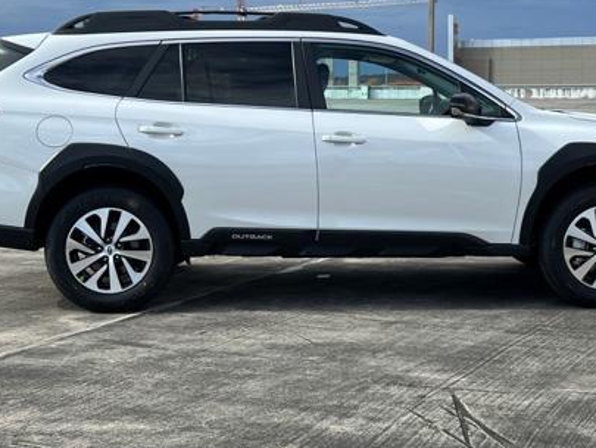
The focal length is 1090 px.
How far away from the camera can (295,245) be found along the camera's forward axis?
23.2ft

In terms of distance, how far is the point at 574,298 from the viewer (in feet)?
23.3

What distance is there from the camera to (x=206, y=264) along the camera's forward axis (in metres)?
9.28

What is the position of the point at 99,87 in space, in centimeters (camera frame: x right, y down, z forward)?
(-130, -89, 719)

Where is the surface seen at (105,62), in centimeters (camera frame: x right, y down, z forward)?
(-127, -106, 722)

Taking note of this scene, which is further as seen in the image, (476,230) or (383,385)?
(476,230)

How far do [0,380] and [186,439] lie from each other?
1386 millimetres

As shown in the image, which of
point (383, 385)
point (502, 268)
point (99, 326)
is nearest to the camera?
point (383, 385)

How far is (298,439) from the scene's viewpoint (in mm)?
4595

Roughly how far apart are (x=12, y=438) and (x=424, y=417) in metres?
1.77

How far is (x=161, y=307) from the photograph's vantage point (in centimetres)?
739

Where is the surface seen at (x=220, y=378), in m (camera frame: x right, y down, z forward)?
(-0.39, 0.77, 5.56)

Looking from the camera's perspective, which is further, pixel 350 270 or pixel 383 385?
pixel 350 270

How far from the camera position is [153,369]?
5.75 meters

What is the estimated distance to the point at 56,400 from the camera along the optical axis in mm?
5201

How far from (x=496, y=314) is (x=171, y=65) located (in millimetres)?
2683

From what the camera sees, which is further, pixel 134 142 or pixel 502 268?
pixel 502 268

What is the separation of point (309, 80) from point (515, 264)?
9.55 feet

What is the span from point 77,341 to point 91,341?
9 centimetres

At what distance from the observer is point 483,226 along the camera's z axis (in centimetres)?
702

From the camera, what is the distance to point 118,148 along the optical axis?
7.00m

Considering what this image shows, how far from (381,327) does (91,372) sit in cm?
186

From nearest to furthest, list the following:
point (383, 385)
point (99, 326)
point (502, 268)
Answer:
point (383, 385)
point (99, 326)
point (502, 268)
